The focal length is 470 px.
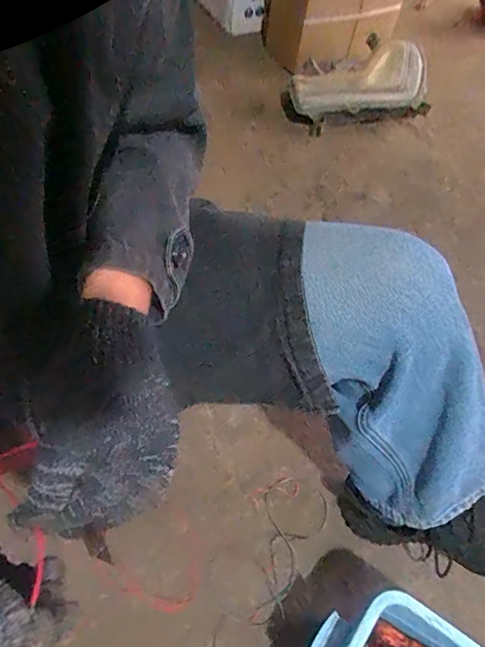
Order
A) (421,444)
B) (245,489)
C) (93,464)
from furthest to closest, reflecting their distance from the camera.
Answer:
(245,489)
(421,444)
(93,464)

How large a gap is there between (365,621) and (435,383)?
0.954 ft

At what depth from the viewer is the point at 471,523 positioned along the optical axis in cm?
62.5

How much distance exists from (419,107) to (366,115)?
0.15 m

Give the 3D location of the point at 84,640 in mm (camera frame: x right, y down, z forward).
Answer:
(-199, 399, 598)

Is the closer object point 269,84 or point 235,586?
point 235,586

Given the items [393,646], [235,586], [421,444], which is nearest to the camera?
[421,444]

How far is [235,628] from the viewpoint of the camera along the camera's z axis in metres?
0.64

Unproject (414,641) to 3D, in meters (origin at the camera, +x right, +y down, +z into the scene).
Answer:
(0.199, 0.370, 0.552)

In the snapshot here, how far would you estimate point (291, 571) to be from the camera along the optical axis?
0.68 m

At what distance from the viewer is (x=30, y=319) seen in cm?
26.4

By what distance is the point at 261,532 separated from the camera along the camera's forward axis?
2.347 ft

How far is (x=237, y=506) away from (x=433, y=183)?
111.6 cm

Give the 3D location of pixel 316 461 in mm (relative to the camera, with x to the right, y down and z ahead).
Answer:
(123, 228, 783)

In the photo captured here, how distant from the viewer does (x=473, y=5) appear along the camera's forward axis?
1821 mm

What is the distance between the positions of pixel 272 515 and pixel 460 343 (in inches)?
17.85

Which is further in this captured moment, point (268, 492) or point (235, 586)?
point (268, 492)

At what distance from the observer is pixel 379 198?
3.964 feet

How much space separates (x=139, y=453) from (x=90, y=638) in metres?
0.49

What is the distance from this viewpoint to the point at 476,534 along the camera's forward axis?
2.044ft

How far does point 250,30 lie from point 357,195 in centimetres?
80.5

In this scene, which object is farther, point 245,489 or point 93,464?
point 245,489

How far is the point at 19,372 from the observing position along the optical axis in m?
0.26
